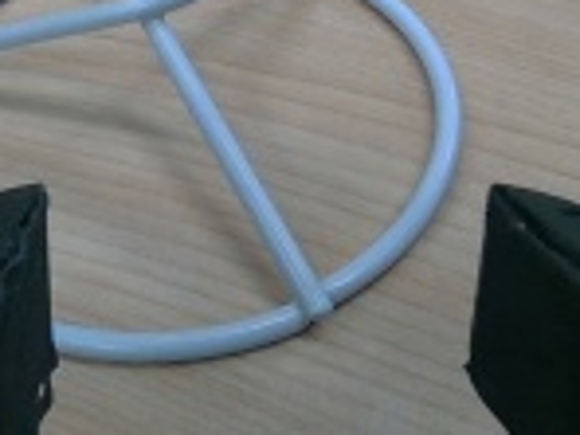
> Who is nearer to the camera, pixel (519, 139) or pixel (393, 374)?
Should be pixel (393, 374).
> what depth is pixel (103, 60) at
It's roughly 21.3 centimetres from the lens.
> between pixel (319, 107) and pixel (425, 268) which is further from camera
I think pixel (319, 107).
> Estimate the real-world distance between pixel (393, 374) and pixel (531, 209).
Just about 7.1 centimetres.
